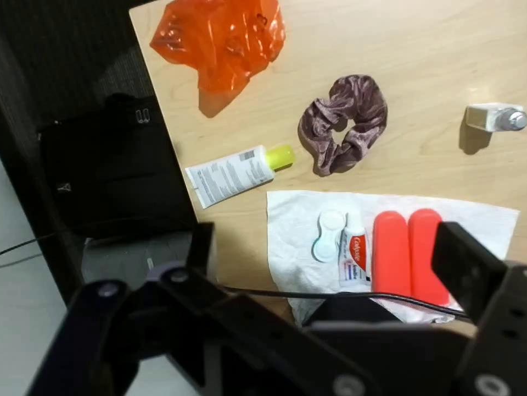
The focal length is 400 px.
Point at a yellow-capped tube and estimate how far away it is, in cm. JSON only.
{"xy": [238, 172], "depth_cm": 45.2}
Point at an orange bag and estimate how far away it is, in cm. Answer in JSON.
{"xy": [222, 44], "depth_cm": 40.3}
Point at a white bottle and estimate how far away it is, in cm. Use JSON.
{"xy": [497, 117], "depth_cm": 38.1}
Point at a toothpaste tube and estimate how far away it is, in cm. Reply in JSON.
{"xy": [355, 256], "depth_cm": 47.8}
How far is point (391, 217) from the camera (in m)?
0.46
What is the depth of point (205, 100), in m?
0.46
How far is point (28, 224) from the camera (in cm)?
125.9
